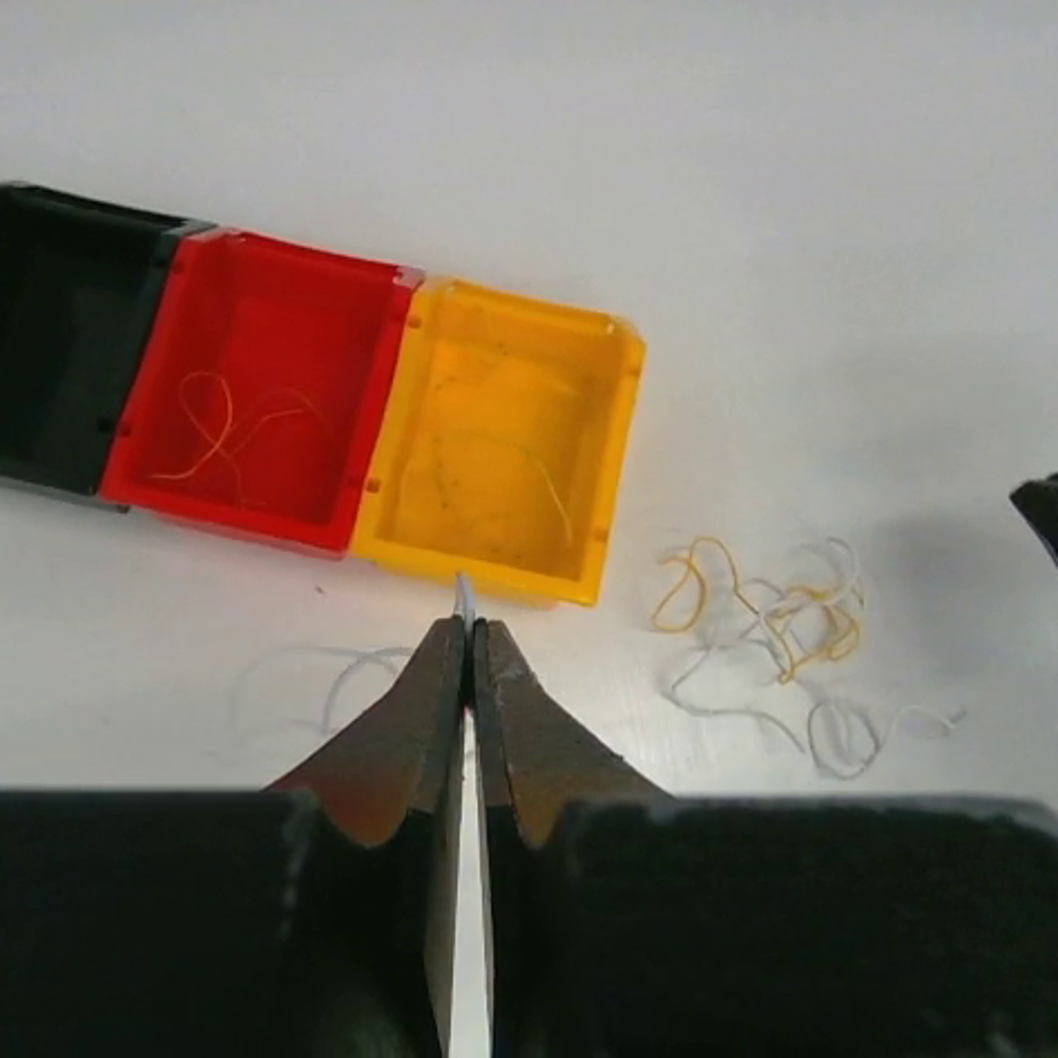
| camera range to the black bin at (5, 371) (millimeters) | 493 |
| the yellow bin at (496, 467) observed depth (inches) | 20 |
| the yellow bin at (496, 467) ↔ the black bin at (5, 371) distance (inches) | 11 |
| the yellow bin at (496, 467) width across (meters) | 0.12 |
